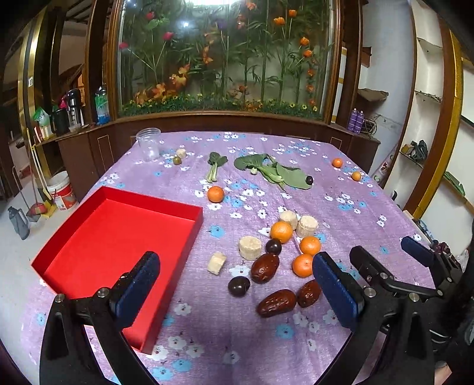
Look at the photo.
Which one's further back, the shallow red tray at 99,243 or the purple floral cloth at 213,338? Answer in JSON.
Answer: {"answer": "shallow red tray"}
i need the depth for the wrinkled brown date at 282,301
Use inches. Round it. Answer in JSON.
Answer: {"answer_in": 7}
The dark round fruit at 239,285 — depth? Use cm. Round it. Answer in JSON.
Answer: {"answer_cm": 20}
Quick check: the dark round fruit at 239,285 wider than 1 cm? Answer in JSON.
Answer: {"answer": true}
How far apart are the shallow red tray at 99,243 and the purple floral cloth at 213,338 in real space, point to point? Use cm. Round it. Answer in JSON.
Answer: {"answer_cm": 23}
